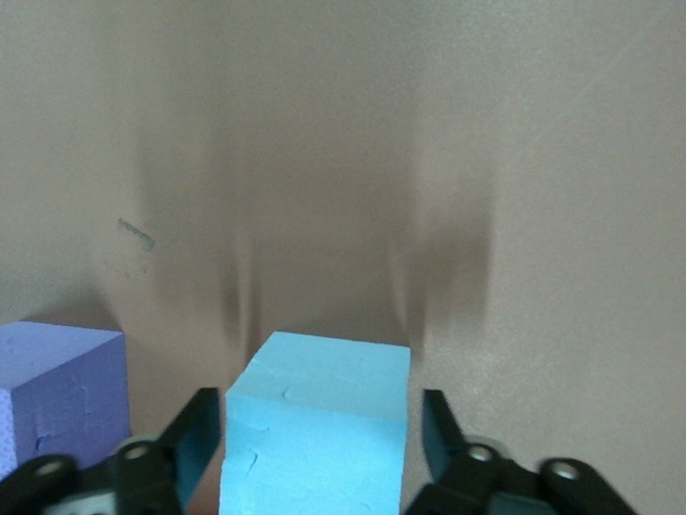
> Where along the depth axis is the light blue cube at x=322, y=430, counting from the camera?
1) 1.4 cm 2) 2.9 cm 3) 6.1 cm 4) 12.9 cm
4
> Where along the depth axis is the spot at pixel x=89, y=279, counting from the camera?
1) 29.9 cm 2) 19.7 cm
2
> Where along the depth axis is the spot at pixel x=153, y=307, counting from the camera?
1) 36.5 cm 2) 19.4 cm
2
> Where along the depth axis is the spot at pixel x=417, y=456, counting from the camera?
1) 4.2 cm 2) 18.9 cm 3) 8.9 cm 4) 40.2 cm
2
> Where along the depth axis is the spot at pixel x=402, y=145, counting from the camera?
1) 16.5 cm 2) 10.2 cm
1
